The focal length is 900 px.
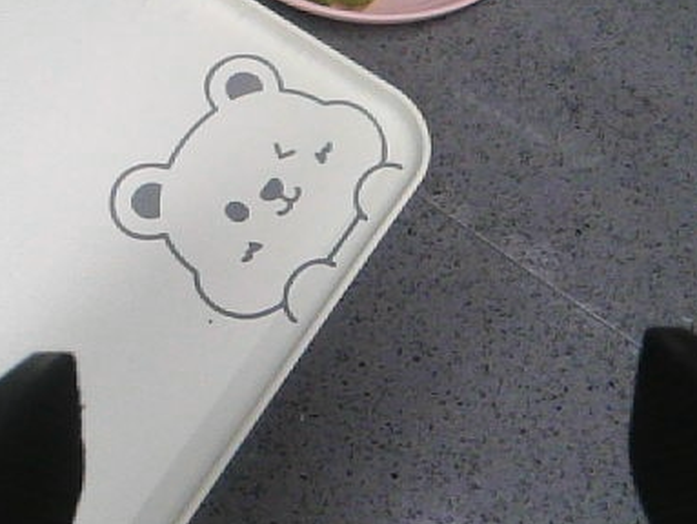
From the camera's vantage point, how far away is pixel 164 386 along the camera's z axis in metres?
0.370

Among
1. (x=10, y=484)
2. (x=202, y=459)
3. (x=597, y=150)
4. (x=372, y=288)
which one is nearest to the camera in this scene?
(x=10, y=484)

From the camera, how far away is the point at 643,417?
0.393 feet

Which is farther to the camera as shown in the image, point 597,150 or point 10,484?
point 597,150

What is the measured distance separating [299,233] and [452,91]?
4.14 inches

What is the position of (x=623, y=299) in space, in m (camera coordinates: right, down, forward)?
(0.121, 0.016, 0.401)

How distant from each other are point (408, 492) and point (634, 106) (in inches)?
8.34

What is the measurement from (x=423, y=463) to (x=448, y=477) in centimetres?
1.2

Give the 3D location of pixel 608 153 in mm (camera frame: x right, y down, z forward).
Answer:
(123, -51, 423)

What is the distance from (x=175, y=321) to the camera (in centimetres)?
37.8

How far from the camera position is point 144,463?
360 millimetres

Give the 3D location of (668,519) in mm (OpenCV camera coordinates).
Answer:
(39, 31, 114)

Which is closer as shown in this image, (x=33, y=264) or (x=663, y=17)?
(x=33, y=264)

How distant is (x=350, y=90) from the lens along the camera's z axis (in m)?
0.416

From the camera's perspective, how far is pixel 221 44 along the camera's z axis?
41.8cm

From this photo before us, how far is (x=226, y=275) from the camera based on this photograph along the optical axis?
386 millimetres

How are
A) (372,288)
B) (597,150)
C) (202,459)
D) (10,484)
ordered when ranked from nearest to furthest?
1. (10,484)
2. (202,459)
3. (372,288)
4. (597,150)

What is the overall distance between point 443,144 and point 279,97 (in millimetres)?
80

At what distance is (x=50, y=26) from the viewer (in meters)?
0.412

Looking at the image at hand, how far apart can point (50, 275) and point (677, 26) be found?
325 mm

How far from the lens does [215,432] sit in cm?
36.5

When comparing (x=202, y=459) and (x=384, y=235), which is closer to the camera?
(x=202, y=459)

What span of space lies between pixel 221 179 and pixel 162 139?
3.3cm
